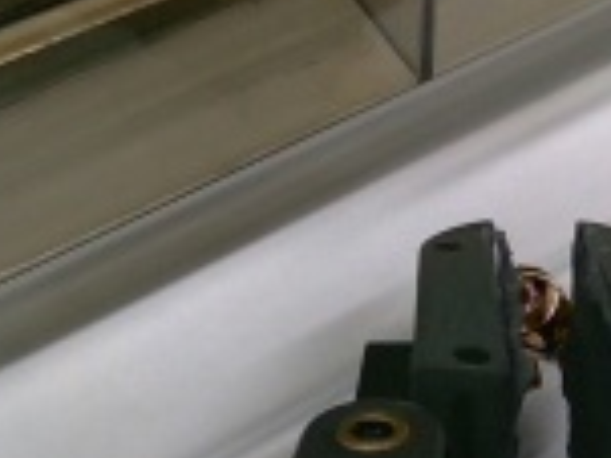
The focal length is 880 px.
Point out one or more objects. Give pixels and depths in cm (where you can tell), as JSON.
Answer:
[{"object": "small coppery bead", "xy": [540, 310], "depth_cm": 10.0}, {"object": "smoky transparent plastic drawer box", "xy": [26, 30]}]

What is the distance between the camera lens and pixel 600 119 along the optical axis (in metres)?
0.143

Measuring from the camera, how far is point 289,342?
0.129 m

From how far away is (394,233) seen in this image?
0.136 metres

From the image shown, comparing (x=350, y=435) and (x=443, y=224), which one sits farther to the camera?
(x=443, y=224)

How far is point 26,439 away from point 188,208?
0.134 feet

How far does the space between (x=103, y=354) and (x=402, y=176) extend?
0.171 ft

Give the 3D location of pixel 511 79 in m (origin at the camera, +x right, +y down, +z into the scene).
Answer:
(0.036, -0.026, 0.150)

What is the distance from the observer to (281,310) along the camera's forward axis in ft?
0.432

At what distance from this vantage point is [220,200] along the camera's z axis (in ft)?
0.469

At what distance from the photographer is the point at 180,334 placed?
132mm

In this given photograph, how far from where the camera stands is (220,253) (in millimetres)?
138

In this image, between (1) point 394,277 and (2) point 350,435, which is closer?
(2) point 350,435

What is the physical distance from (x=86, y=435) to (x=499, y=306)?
6.5 cm

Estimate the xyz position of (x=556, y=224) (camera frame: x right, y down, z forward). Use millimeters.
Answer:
(39, -1, 133)

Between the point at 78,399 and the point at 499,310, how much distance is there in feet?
0.218

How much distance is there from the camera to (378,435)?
0.075 metres
